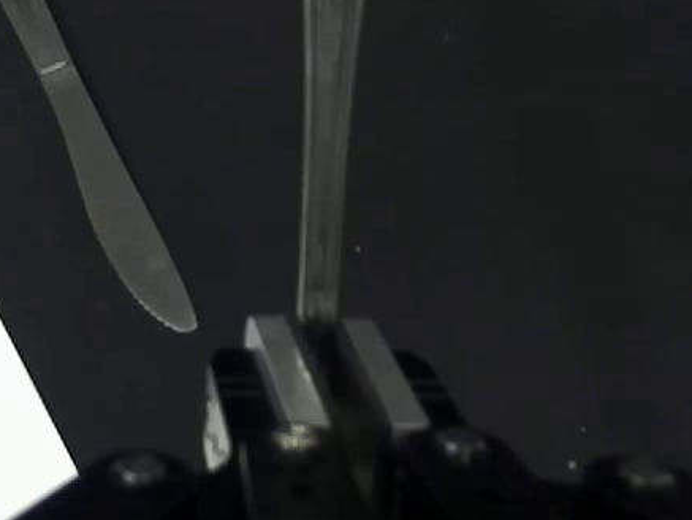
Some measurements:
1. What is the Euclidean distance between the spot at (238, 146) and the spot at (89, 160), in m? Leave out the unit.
0.049
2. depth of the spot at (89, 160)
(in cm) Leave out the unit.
36.5
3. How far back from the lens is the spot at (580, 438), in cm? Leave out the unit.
39.6
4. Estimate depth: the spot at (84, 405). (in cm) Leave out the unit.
40.7
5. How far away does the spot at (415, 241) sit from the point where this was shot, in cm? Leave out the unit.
36.9
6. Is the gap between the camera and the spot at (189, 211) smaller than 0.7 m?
Yes
